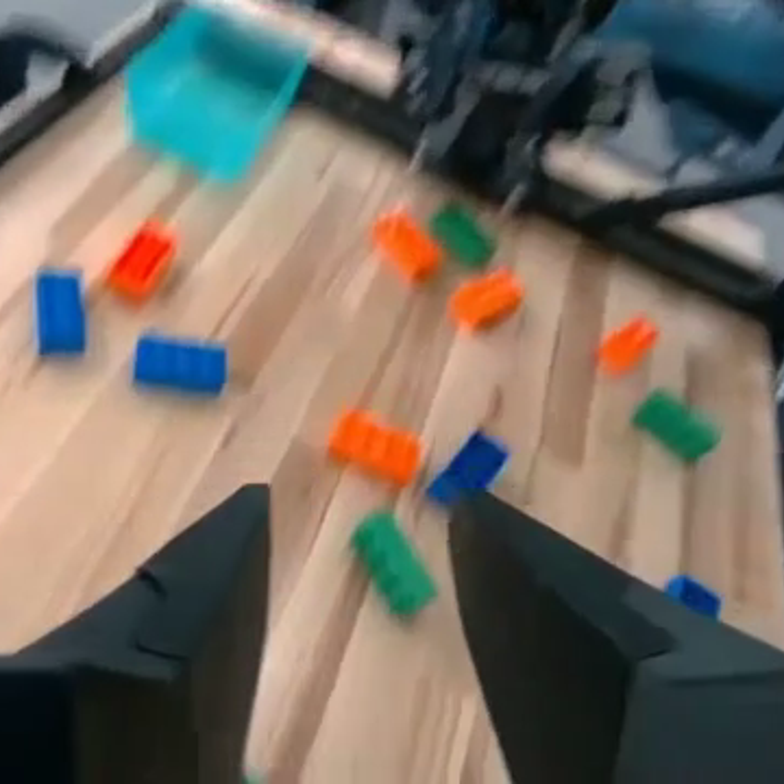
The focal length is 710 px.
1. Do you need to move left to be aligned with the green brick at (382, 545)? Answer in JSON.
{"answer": false}
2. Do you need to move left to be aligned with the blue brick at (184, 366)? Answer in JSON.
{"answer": true}
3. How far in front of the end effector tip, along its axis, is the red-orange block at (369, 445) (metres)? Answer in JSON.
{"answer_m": 0.361}
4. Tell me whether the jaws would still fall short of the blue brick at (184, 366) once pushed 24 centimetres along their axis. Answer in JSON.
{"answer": true}
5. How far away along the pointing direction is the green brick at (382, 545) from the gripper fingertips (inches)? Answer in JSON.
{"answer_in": 11.7}
